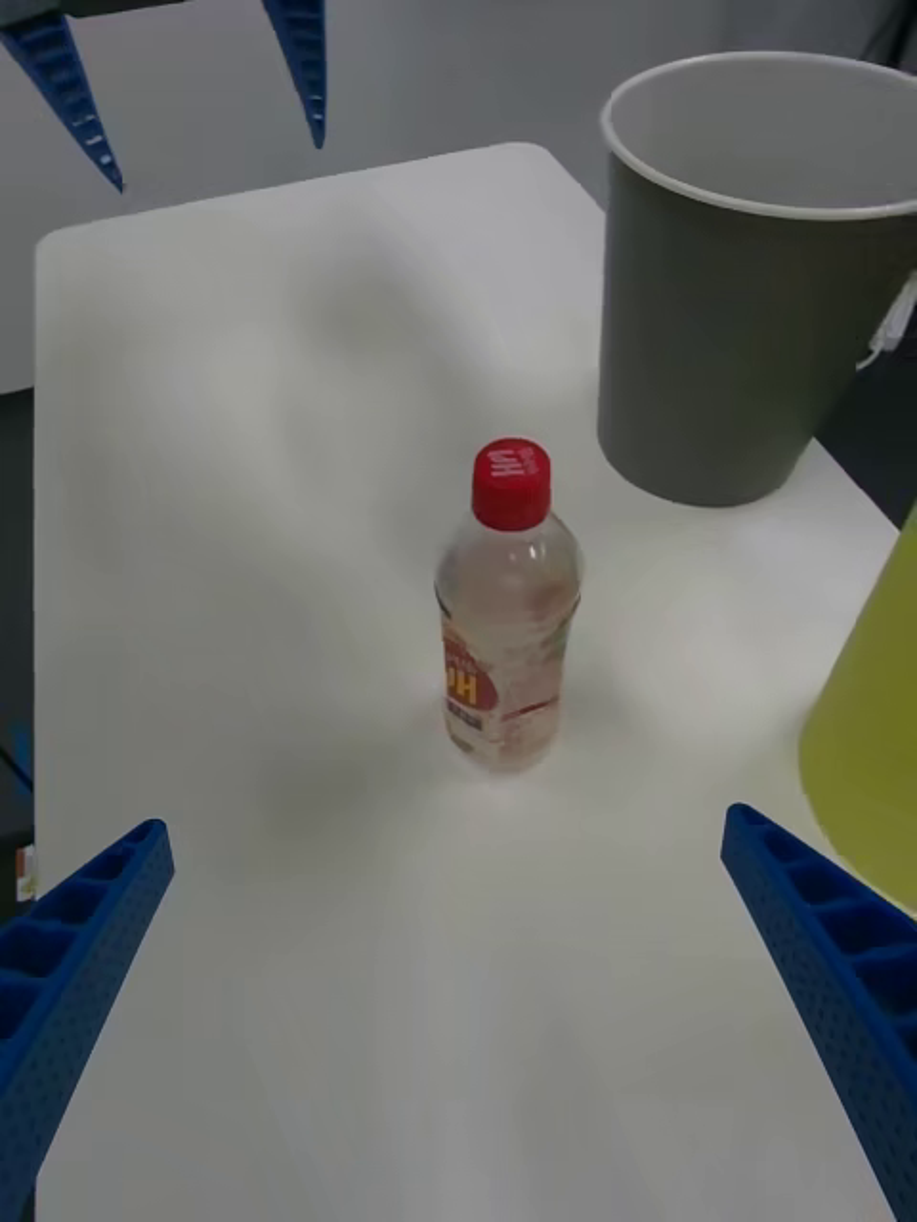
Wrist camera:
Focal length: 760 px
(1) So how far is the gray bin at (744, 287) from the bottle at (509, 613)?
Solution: 23.6 cm.
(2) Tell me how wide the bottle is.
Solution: 6.2 cm.
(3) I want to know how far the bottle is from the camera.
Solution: 31.8 cm.
